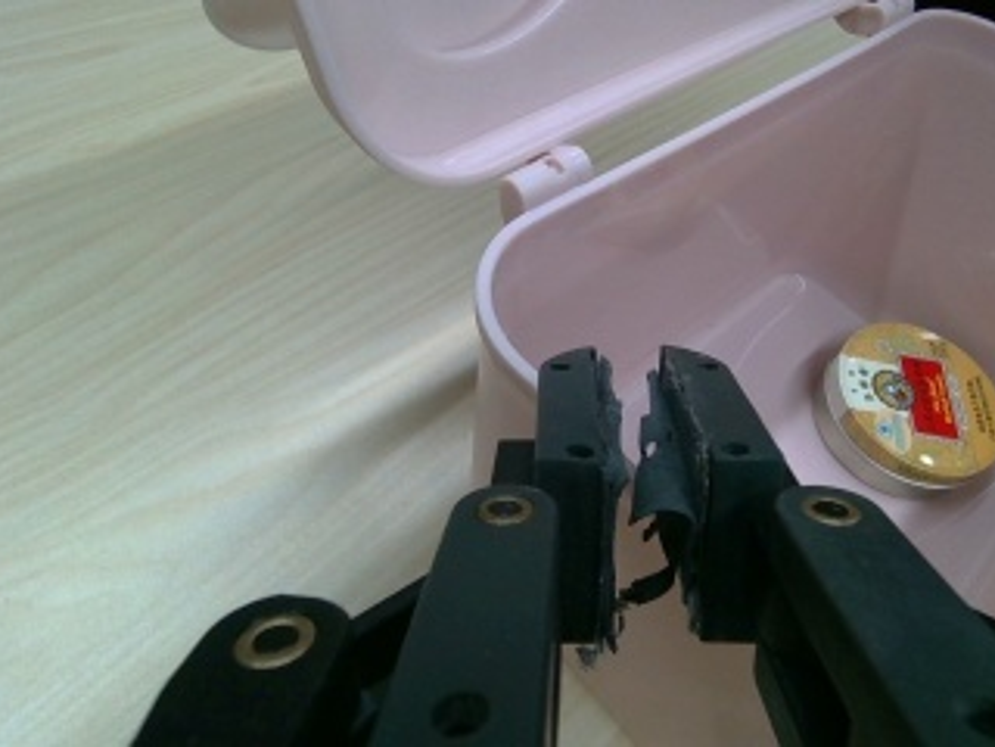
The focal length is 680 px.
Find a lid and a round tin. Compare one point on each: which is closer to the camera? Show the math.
Lid: at (458, 85), depth ≈ 12.8 cm
Round tin: at (909, 403), depth ≈ 25.8 cm
Compare the depths: 12.8 < 25.8
Closer to the camera: lid
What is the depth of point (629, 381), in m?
0.260
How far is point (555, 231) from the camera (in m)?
0.131
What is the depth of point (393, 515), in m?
0.226
